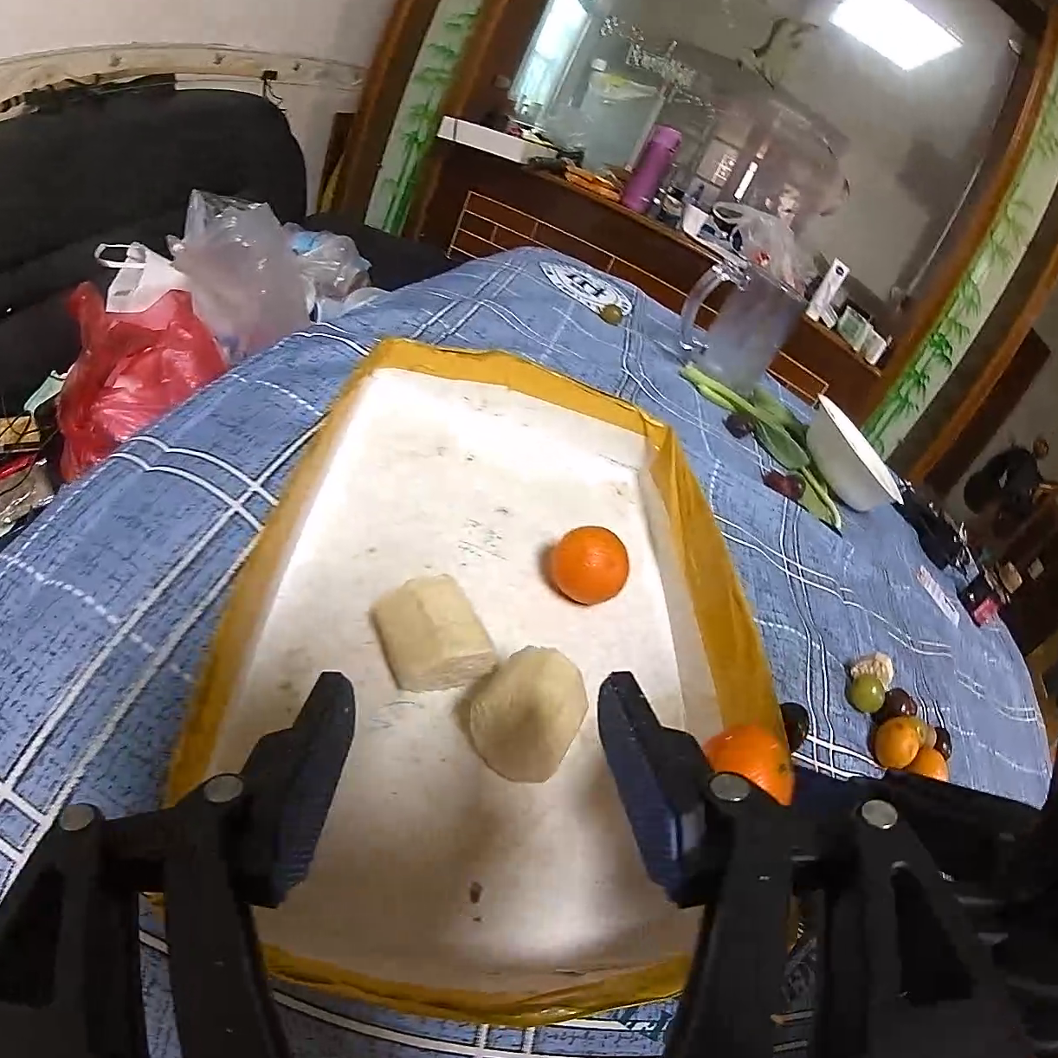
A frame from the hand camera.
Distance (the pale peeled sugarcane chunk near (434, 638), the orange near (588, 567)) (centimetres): 8.5
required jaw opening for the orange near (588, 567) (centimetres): 3.5
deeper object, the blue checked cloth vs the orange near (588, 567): orange
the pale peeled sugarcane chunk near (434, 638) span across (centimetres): 3.5
